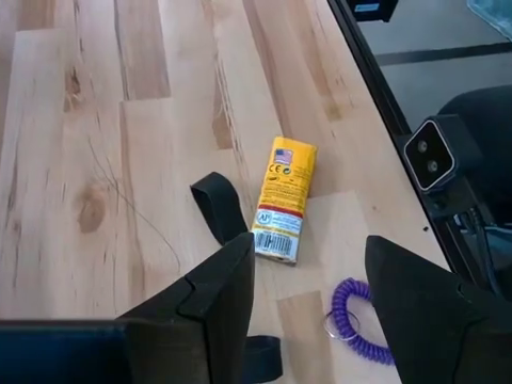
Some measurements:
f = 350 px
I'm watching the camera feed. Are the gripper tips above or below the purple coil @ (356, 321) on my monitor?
above

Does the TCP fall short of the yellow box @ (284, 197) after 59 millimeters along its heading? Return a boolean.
true

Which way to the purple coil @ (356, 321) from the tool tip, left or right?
right

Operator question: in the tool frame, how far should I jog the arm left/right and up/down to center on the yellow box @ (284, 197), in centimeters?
left: 0.6 and down: 3.2

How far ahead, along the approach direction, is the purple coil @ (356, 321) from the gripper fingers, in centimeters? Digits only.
9.2

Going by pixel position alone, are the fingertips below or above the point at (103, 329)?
above

